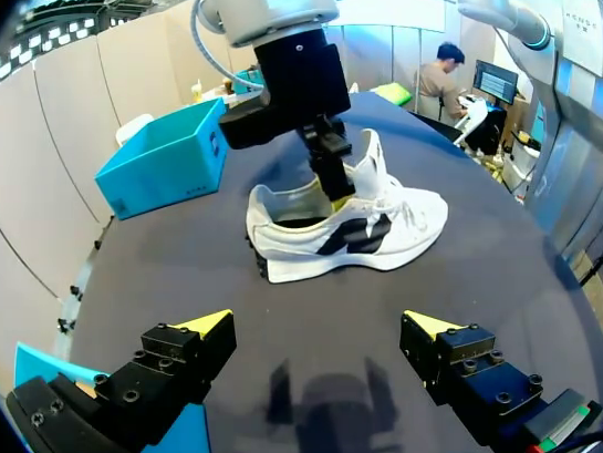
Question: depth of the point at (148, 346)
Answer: 64 mm

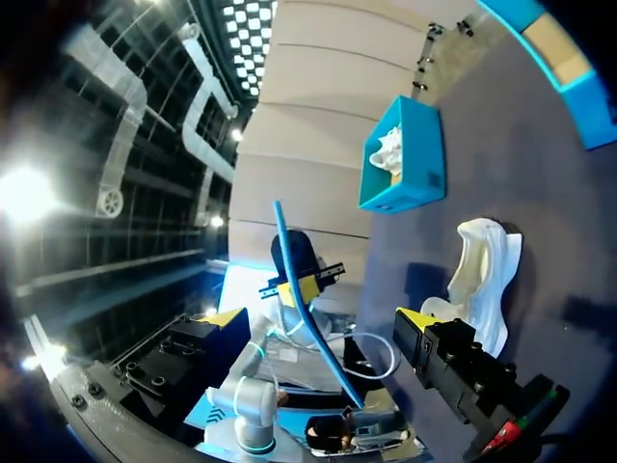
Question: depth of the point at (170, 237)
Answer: 4099 mm

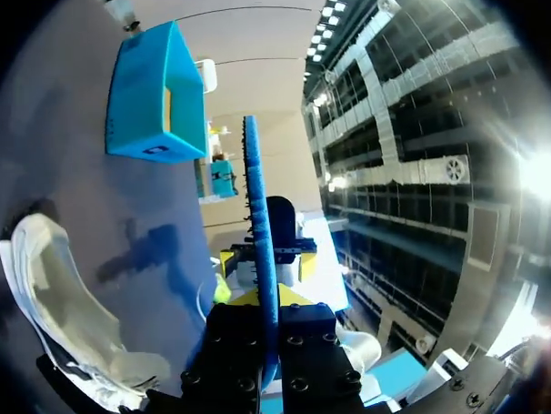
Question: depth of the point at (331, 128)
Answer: 6200 mm

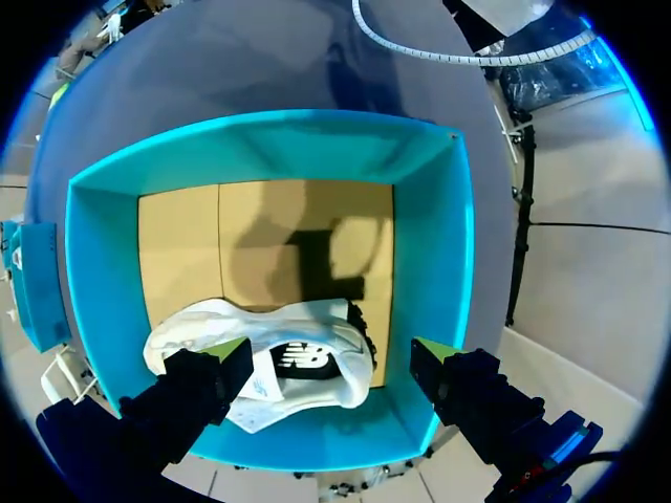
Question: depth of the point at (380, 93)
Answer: 245 mm

